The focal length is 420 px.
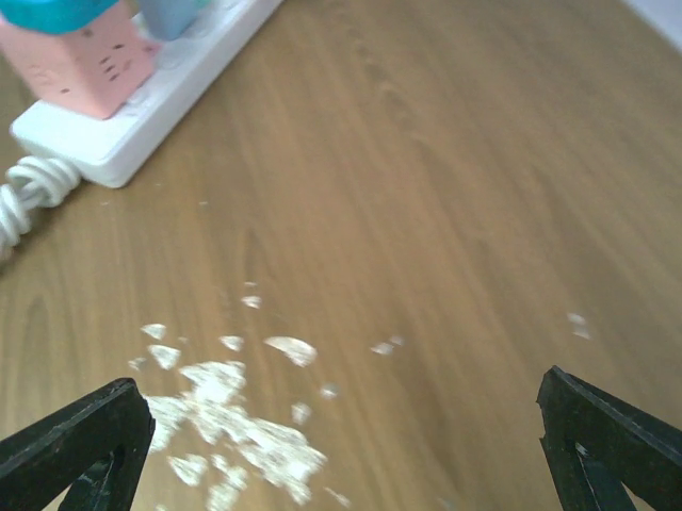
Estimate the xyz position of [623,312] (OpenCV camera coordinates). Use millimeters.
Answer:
(178, 35, 261)

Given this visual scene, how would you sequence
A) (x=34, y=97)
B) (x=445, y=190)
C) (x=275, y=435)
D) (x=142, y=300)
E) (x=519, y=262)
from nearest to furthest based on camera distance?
(x=275, y=435), (x=142, y=300), (x=519, y=262), (x=445, y=190), (x=34, y=97)

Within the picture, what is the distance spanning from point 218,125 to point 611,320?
1.010 ft

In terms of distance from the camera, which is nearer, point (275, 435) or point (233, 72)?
point (275, 435)

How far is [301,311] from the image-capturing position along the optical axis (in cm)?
25.4

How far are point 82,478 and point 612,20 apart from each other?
0.538 m

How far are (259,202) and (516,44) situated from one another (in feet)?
0.955

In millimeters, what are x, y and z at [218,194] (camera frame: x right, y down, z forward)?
(-87, -44, 293)

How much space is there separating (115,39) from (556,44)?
0.375 meters

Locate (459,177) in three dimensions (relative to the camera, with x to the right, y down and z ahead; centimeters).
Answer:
(8.7, -5.9, 30.8)

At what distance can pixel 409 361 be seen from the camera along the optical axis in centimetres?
24.1

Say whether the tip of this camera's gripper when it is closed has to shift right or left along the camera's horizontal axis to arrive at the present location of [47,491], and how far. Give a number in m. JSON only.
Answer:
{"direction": "left", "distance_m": 0.047}

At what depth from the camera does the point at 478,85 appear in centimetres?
35.8

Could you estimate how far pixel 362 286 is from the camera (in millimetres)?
263

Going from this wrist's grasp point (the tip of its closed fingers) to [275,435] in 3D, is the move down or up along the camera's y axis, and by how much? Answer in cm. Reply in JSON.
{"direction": "down", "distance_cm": 6.2}

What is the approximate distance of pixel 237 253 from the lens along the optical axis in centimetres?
27.1

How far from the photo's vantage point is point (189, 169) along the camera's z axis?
0.992ft

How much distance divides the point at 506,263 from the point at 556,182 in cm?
8.6

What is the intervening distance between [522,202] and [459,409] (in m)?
0.156

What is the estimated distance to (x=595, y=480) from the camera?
7.9cm

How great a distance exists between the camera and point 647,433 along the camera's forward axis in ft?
0.209

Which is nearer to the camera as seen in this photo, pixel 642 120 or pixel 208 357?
pixel 208 357

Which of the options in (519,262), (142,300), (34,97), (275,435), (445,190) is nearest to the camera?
(275,435)

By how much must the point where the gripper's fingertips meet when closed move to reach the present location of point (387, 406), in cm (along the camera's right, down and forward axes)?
(2.4, 4.9, 13.3)

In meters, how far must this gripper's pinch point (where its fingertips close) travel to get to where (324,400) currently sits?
0.142

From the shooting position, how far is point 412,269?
0.886 ft

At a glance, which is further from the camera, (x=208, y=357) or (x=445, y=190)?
(x=445, y=190)
